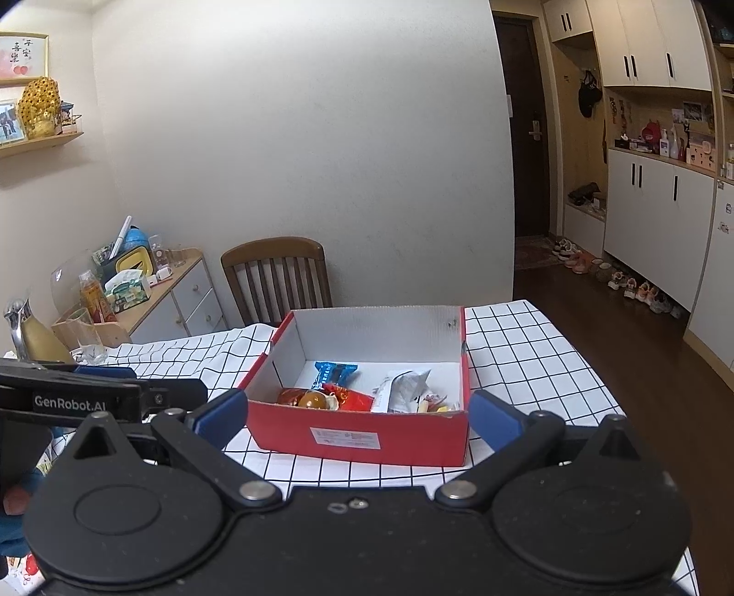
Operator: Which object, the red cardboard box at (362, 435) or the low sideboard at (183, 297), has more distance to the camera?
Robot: the low sideboard
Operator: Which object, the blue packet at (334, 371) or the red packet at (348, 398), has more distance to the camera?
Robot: the blue packet
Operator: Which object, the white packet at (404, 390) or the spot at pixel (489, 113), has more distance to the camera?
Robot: the spot at pixel (489, 113)
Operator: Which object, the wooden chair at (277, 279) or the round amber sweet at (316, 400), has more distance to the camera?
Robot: the wooden chair
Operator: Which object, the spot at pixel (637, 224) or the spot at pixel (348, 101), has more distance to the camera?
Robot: the spot at pixel (637, 224)
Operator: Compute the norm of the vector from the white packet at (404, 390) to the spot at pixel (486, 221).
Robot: 103.9 cm
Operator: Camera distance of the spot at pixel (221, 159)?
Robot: 110.6 cm
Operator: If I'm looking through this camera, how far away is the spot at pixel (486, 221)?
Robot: 125.4 cm
